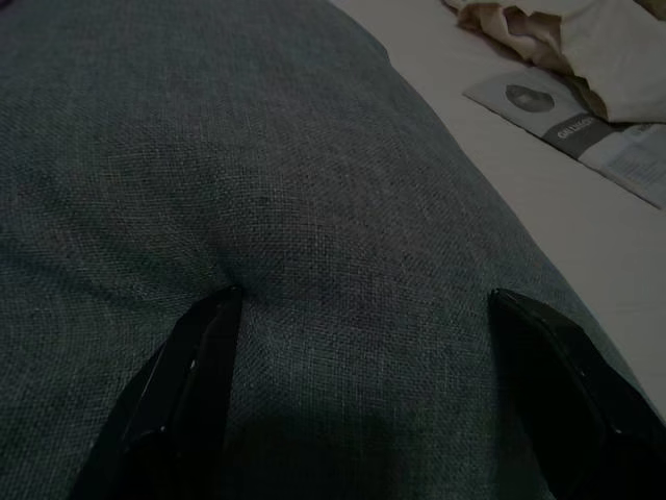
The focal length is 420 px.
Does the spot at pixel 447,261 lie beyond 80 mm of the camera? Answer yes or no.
Yes
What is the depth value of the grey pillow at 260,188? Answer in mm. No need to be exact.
98 mm
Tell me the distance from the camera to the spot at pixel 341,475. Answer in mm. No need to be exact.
89 mm
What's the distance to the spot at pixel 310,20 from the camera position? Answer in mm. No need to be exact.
176 mm
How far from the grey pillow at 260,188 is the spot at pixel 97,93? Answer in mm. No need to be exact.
54 mm
